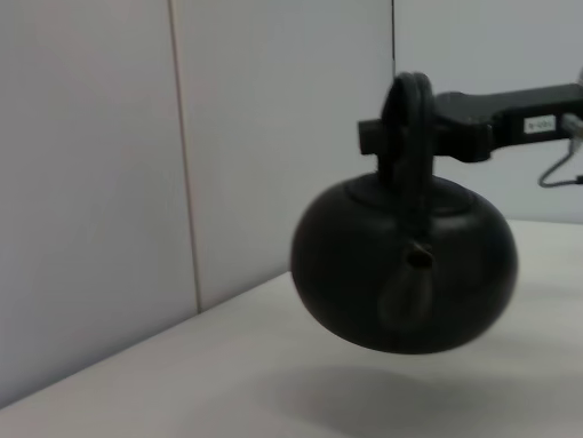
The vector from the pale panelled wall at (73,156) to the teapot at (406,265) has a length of 28.2 cm.
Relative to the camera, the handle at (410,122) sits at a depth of 34.2 cm.
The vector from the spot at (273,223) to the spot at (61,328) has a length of 26.4 cm.
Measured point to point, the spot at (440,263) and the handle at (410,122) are 7.0 cm apart.
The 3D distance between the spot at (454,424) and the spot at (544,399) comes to 6.3 cm.
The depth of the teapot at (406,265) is 33.8 cm.
